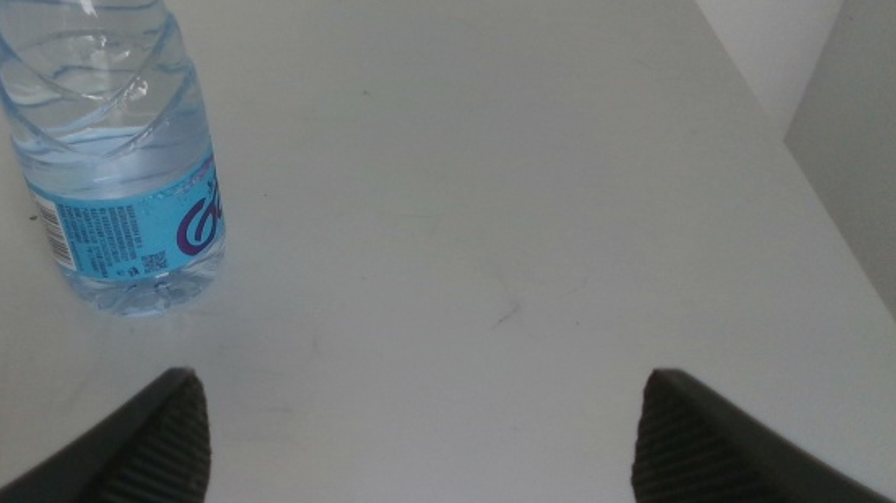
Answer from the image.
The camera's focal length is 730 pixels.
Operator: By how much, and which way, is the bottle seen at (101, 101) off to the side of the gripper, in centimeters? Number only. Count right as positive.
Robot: -9.4
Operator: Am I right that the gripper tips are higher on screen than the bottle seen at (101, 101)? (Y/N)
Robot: N
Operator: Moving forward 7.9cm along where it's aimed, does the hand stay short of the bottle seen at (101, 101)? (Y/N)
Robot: Y
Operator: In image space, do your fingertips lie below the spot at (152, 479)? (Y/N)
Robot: N
